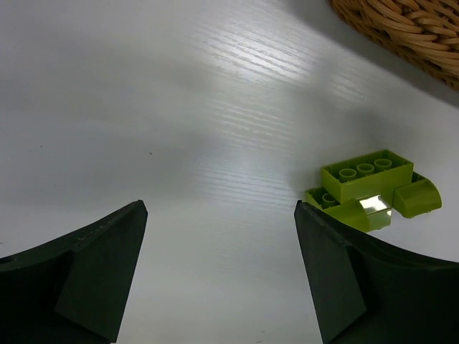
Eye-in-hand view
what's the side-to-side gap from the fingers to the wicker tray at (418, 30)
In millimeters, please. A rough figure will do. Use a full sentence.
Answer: Compared with the fingertips, the wicker tray at (418, 30) sits off to the side by 102mm to the right.
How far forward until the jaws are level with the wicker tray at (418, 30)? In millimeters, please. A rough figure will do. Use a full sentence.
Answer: Along the tool axis, the wicker tray at (418, 30) sits beyond the tool tip by 64mm.
